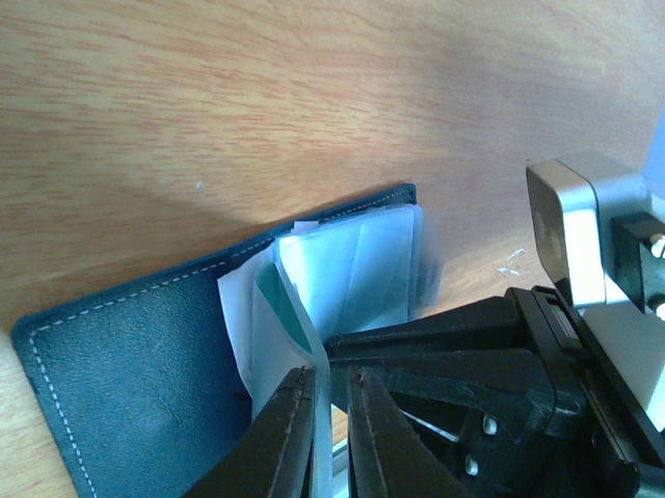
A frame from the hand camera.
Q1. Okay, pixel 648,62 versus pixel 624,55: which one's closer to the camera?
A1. Pixel 624,55 is the nearer one.

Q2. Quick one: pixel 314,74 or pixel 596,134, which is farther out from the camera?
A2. Pixel 596,134 is farther.

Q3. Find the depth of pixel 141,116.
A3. That's 10.5 centimetres.

